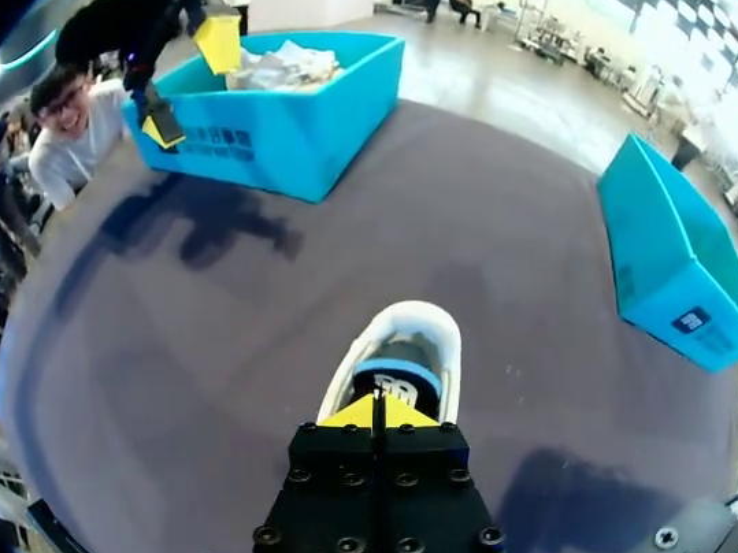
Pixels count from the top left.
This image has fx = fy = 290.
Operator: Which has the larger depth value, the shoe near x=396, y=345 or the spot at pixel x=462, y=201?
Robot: spot at pixel x=462, y=201
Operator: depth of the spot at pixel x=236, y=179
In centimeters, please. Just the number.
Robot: 33.7
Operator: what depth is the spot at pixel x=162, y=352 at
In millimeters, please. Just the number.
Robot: 231
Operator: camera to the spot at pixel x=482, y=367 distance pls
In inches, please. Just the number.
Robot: 9.4
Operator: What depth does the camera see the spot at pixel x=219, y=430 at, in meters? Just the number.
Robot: 0.201
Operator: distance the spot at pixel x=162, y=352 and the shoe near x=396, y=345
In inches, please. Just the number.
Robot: 9.7
